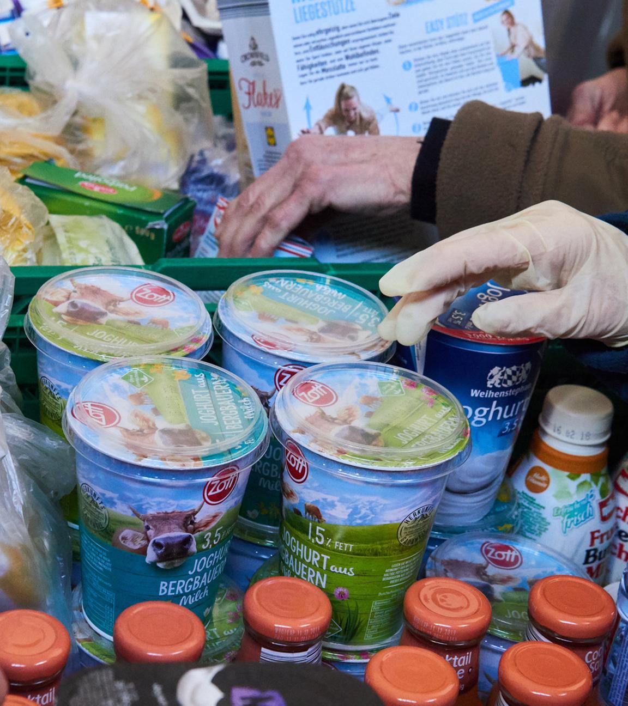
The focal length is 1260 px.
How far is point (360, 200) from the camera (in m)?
0.897
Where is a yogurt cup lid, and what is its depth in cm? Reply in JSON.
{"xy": [168, 414], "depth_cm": 63.9}
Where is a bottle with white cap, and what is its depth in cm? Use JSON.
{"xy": [569, 478], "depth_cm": 75.0}
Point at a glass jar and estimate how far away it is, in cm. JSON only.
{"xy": [572, 619], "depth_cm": 61.4}
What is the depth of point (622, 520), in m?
0.759
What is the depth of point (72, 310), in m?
0.696
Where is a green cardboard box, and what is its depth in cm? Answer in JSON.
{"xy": [120, 205], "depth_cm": 87.8}
